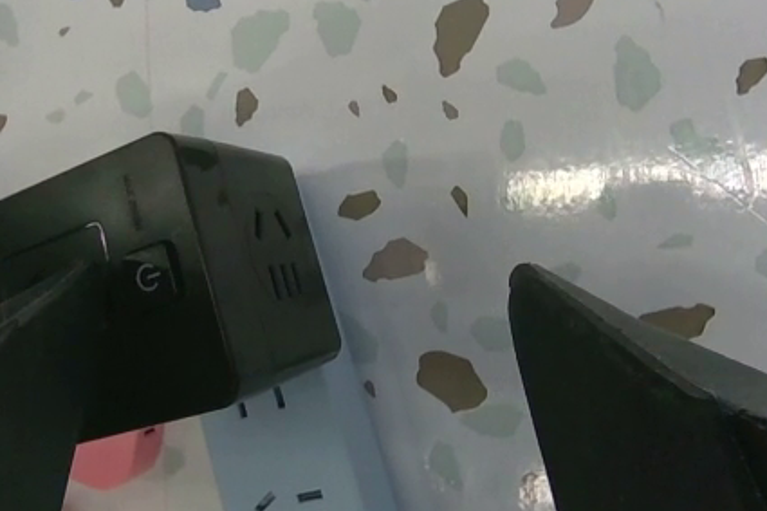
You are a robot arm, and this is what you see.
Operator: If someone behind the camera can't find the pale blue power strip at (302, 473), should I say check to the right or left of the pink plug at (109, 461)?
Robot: right
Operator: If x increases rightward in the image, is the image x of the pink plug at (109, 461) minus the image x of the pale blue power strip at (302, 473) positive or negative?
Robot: negative
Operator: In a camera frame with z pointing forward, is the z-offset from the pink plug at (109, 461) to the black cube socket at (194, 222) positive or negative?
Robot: negative
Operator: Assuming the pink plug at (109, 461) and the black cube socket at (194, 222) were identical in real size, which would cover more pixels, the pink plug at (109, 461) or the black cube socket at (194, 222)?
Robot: the black cube socket
